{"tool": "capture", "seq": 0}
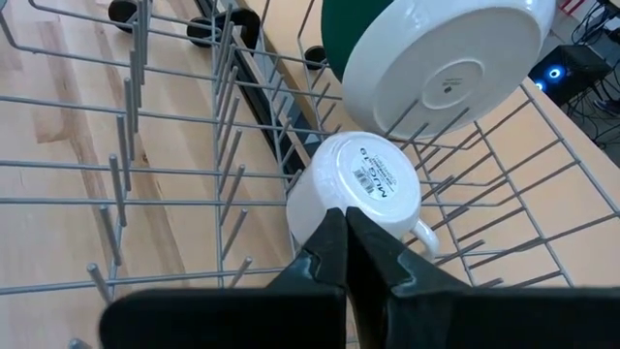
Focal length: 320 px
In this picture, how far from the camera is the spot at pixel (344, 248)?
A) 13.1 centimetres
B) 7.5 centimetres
B)

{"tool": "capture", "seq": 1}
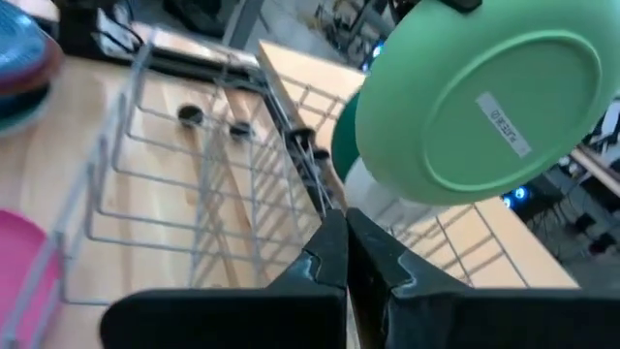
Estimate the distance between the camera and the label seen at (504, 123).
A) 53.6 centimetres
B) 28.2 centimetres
B)

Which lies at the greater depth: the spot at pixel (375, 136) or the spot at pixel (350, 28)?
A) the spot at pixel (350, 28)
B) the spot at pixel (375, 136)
A)

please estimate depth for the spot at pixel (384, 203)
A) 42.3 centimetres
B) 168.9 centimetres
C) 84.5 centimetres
A)

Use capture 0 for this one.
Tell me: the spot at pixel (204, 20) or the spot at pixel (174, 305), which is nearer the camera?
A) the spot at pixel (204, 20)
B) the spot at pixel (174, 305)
B)

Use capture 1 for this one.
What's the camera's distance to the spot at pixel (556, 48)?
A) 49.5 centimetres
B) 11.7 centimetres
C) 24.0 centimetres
C)

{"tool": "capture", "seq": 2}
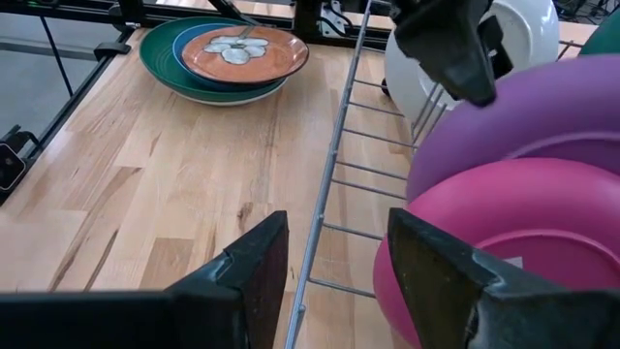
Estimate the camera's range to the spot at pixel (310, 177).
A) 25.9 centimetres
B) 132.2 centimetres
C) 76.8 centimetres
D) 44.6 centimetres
D)

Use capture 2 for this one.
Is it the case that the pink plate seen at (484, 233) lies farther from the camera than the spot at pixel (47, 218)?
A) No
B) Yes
A)

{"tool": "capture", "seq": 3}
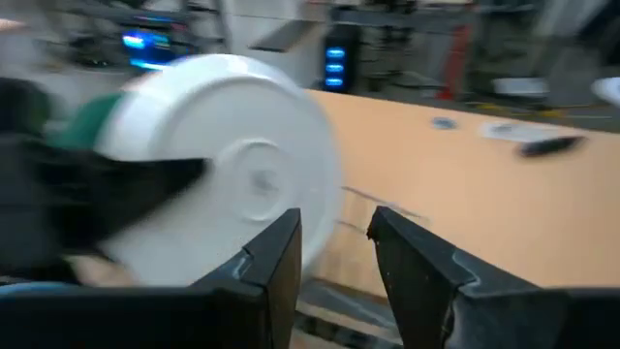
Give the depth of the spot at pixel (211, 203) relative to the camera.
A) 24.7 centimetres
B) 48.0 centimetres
A)

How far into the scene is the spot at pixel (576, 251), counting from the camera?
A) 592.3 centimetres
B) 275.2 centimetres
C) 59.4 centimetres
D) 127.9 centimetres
C)

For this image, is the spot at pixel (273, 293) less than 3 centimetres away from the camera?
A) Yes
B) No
B)

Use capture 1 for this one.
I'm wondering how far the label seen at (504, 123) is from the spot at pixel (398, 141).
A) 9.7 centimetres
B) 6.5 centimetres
A)

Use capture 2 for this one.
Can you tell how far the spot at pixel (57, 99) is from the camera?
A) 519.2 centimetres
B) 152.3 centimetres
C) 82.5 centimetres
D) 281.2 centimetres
B)

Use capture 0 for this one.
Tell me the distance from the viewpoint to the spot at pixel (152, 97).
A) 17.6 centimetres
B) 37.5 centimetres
B)

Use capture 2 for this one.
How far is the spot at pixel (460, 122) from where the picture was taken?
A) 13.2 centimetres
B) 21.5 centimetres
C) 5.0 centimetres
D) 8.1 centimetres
B)

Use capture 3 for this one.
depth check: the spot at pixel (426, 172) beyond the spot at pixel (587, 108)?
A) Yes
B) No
B)

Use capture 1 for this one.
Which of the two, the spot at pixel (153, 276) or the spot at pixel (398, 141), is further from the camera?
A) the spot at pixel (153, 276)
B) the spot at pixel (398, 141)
A)

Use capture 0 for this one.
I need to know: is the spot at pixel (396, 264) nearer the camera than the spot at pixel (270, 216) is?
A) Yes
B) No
A)

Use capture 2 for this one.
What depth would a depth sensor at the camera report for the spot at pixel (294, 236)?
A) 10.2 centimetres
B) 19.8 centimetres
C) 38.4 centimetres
C)

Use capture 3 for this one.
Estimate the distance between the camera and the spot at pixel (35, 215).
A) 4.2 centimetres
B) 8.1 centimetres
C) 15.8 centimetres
C)

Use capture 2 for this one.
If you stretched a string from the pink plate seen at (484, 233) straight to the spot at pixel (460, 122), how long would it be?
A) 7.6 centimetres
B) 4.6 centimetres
A)

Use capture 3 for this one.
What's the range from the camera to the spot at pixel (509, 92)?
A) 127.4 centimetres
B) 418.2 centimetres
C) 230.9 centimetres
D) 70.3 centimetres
C)

